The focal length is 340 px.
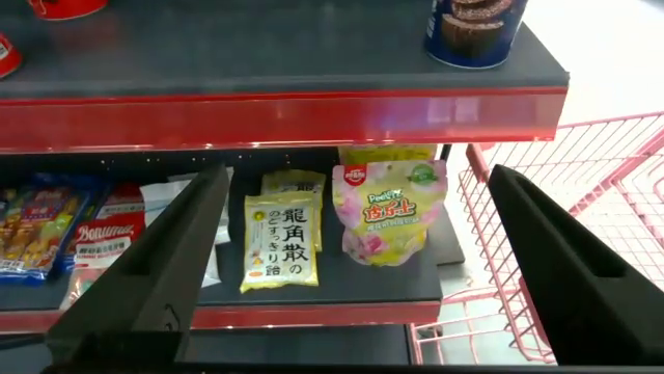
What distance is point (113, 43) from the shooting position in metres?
0.288

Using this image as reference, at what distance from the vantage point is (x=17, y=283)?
584 mm

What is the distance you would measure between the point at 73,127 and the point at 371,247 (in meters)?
0.422

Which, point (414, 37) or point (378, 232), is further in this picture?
point (378, 232)

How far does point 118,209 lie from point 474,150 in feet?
2.132

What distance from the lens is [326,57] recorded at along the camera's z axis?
25.5cm

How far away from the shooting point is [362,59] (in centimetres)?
25.1

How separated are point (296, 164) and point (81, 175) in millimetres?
449

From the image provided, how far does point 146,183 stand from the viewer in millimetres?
732

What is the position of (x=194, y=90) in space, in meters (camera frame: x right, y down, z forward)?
(-0.096, -0.068, 0.240)

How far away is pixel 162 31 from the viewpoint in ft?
0.982

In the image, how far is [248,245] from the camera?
60.1 centimetres

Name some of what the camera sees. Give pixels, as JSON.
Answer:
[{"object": "cart", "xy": [601, 197]}]

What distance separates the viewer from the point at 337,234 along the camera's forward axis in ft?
2.083

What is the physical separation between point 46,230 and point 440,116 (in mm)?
724

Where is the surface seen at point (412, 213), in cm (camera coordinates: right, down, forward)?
(12.4, 3.9, 51.6)

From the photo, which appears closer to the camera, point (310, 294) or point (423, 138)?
point (423, 138)

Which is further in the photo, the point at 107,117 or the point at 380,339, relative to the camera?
the point at 380,339
